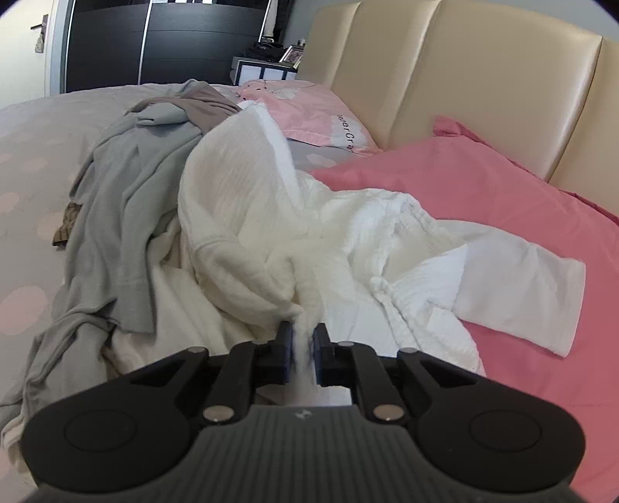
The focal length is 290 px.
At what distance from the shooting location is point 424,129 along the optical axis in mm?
597

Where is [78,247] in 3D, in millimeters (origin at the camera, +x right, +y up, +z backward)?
(-166, 10, -163)

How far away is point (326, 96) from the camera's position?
0.88 m

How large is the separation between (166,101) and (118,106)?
0.74 m

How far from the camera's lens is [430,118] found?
575 mm

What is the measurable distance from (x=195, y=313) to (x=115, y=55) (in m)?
2.44

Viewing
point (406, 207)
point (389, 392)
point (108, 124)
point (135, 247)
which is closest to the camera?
point (389, 392)

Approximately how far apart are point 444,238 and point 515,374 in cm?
14.4

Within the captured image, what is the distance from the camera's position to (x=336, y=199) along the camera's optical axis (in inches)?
11.74

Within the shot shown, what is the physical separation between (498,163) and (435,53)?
419mm

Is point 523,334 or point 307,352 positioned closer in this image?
point 307,352

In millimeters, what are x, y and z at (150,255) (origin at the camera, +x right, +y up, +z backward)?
(-87, 3, -146)

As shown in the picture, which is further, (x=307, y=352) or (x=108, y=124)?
(x=108, y=124)

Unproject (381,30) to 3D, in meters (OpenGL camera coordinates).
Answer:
(0.240, 0.729, -0.674)

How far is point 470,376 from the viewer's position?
0.07 metres

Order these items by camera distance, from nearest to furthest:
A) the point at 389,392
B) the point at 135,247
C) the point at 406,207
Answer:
1. the point at 389,392
2. the point at 135,247
3. the point at 406,207

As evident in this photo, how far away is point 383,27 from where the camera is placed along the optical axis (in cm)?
66.0

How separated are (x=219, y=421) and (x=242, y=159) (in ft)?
0.73

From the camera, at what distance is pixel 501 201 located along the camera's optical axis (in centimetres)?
26.1

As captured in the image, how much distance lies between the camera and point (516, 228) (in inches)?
9.10

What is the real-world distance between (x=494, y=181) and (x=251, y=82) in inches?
38.16

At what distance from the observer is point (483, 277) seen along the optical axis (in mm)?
223

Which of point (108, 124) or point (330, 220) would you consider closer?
point (330, 220)
